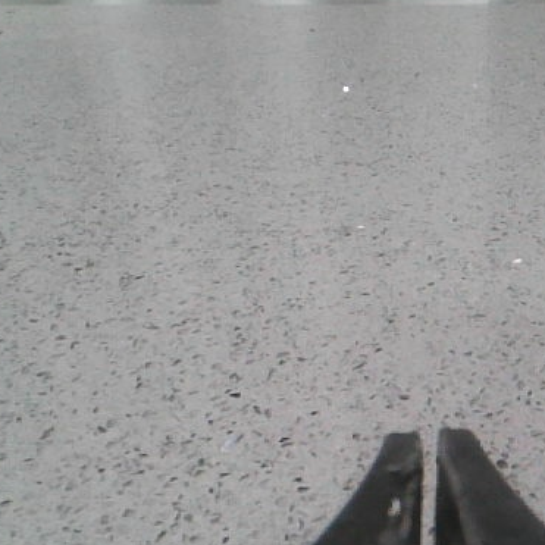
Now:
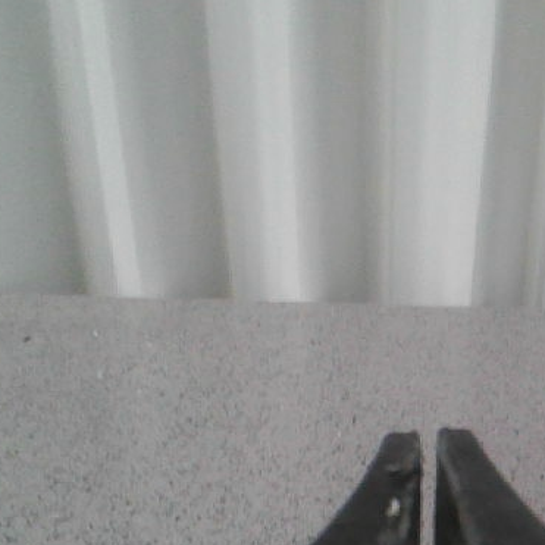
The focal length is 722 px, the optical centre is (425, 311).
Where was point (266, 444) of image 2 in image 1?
[264, 99]
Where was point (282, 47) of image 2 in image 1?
out of view
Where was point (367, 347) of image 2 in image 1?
[374, 35]
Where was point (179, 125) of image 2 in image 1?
out of view
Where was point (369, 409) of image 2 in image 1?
[377, 74]
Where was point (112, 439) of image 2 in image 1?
[93, 97]
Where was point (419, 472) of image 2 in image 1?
on the gripper
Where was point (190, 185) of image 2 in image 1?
out of view
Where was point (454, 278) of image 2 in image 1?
out of view
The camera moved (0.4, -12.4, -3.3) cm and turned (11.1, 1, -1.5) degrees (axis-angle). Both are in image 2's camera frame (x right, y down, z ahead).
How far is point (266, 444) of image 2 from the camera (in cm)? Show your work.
Same point in image 1: (264, 99)
Lens distortion: small
Without the rotation = (264, 99) rotated by (-11.1, -1, 1.5) degrees = (261, 240)
Shift in y = 240 − 444 = -204 px
Pixels from centre = 240 − 311 = -71 px
Depth = (focal length × move down − pixels from centre × move ahead) / shift = (722 × (-12.4) − (-71) × (-3.3)) / (-204) = (-8952.8 − 234.3) / (-204) = -9187.1 / (-204) = 45.0 cm
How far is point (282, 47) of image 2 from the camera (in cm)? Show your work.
Same point in image 1: out of view, so can't triangulate
Depth by eye ≈ 53.9 cm
